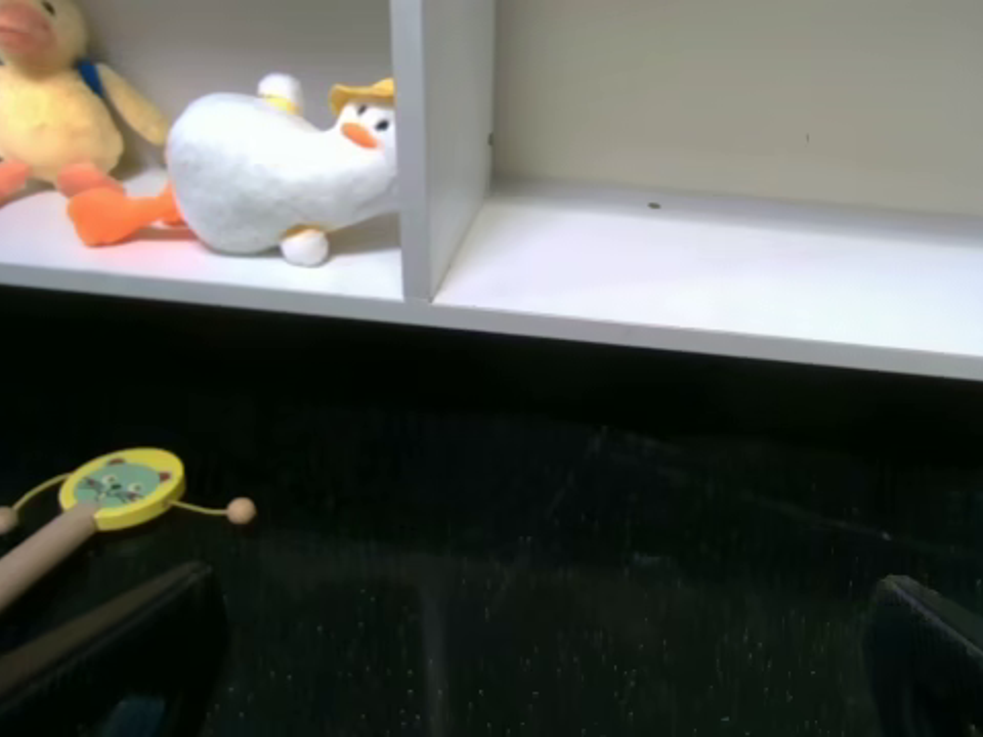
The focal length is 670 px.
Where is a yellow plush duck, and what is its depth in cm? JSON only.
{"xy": [46, 93], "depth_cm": 37.6}
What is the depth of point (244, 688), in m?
0.244
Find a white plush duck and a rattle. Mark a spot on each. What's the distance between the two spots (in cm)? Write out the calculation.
White plush duck: at (277, 183), depth ≈ 32.0 cm
Rattle: at (123, 490), depth ≈ 30.5 cm
Offset in the image plane ≈ 15.8 cm
Depth offset = 32.0 − 30.5 = 1.5 cm
Total distance = √(offset in the image plane² + depth offset²) = √(15.8² + 1.5²) = 15.9 cm
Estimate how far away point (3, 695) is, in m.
0.064
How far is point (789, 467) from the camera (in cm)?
36.7
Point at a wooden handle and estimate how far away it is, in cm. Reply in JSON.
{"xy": [9, 576], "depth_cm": 25.9}
